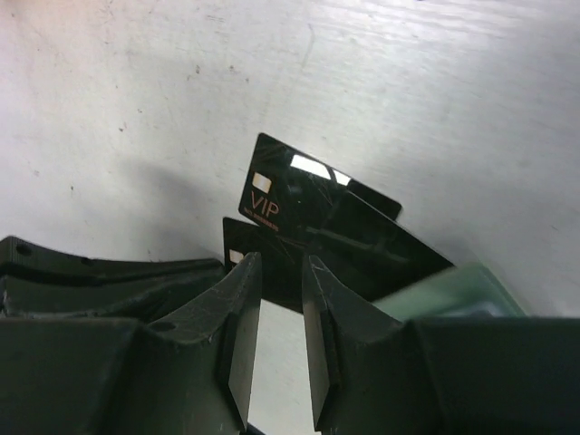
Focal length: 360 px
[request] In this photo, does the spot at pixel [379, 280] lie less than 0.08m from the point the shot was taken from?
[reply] no
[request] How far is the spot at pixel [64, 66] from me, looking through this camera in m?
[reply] roughly 0.254m
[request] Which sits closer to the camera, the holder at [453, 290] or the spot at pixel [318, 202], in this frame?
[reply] the holder at [453, 290]
